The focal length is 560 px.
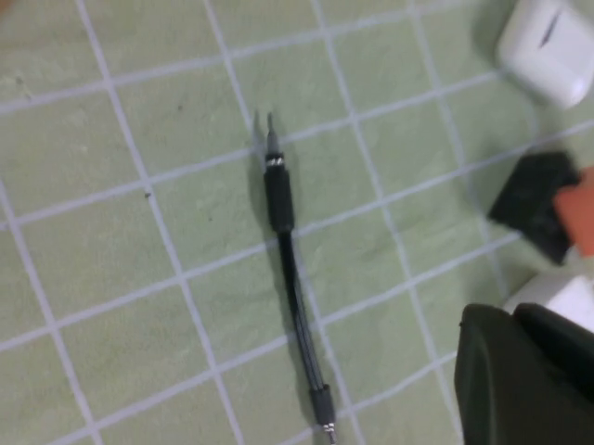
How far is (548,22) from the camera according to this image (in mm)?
322

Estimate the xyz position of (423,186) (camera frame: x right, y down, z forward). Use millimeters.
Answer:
(74, -25, 319)

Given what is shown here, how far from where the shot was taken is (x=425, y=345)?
1.034ft

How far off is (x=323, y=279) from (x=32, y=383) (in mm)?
146

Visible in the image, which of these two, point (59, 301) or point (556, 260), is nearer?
point (59, 301)

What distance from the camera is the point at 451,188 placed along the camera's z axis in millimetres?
324

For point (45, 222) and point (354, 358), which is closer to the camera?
point (45, 222)

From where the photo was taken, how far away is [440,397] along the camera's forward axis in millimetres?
317

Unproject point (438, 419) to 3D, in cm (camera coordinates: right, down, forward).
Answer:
(8.1, 10.6, 31.6)

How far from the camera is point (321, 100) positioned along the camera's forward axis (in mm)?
299

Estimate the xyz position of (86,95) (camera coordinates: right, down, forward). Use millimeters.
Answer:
(-94, -61, 256)

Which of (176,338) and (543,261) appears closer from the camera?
(176,338)

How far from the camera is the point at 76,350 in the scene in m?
0.257

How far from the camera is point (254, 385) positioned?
0.283 meters

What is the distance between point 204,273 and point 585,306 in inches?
8.68

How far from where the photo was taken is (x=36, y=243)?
0.246m

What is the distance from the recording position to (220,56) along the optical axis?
0.280 metres

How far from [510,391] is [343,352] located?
0.227 meters

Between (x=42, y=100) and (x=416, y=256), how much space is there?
0.205 metres

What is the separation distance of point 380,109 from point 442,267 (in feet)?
0.314

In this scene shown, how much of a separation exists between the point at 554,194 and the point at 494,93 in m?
0.071
